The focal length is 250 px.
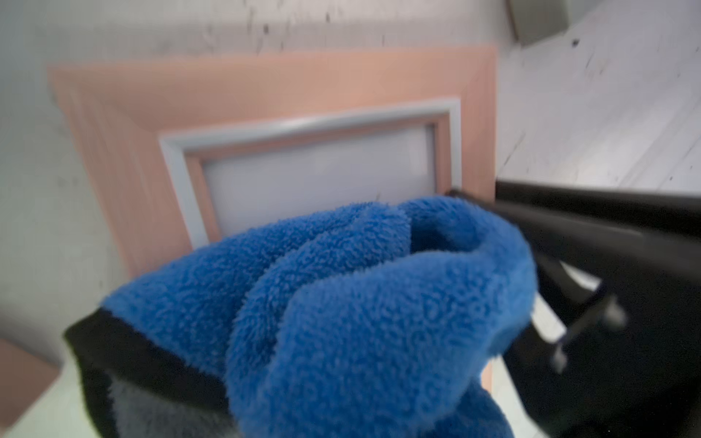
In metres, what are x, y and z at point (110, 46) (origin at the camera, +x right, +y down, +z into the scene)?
(-0.072, -0.048, 0.075)

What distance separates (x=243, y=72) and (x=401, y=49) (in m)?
0.063

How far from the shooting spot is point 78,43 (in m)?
0.072

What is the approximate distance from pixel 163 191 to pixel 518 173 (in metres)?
0.172

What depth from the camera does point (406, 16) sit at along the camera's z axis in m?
0.102

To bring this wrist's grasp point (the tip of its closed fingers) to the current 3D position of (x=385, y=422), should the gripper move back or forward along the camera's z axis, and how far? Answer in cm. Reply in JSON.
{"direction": "back", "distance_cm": 5.0}

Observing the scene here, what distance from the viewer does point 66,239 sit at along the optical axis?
0.263 ft

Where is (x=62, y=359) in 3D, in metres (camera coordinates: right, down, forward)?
(-0.101, 0.048, 0.087)

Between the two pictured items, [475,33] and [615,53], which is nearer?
[475,33]

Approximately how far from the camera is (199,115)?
0.078 m

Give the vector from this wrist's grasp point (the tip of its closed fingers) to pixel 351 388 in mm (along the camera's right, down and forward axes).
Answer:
(1, -20, -50)

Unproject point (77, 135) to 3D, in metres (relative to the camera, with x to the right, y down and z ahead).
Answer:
(-0.081, -0.023, 0.074)

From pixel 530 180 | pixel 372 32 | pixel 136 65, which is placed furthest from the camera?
pixel 530 180

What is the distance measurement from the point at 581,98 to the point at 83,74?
0.764 feet

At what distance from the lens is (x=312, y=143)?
9.5cm

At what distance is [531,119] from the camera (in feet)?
0.450

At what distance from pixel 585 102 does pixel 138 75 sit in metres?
0.223

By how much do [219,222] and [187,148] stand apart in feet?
0.087

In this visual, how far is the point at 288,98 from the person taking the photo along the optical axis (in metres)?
0.086

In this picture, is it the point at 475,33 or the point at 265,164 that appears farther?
the point at 475,33

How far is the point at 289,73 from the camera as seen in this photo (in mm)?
89

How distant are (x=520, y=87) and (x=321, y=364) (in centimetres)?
15.7

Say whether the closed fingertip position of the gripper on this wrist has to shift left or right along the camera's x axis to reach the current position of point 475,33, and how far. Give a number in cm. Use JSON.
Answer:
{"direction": "right", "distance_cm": 6.0}

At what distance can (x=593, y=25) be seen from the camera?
138 millimetres

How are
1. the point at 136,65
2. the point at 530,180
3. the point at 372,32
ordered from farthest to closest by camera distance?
the point at 530,180 > the point at 372,32 > the point at 136,65

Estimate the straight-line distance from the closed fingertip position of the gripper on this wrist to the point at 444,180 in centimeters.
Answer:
8.4
